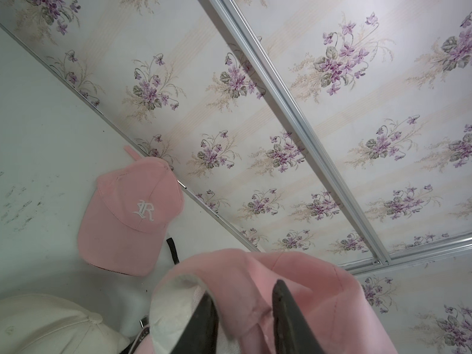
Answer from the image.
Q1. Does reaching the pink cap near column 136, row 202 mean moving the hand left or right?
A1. left

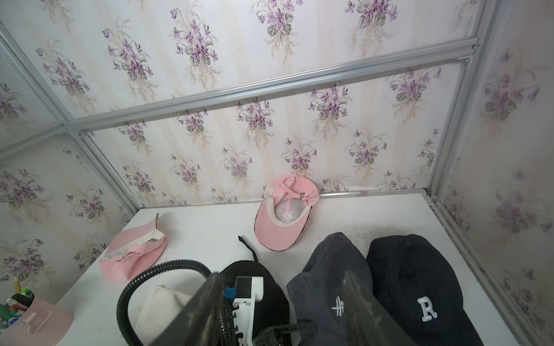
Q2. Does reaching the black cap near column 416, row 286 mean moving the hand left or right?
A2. right

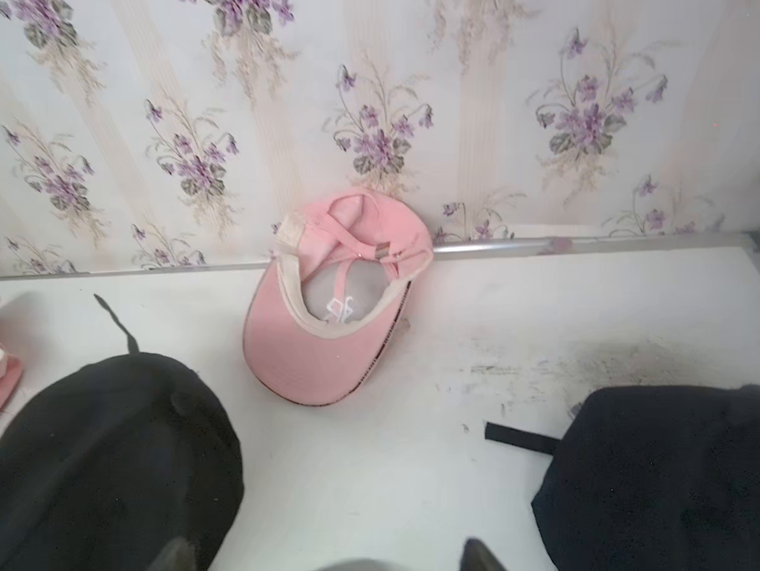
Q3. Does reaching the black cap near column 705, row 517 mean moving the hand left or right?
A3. right

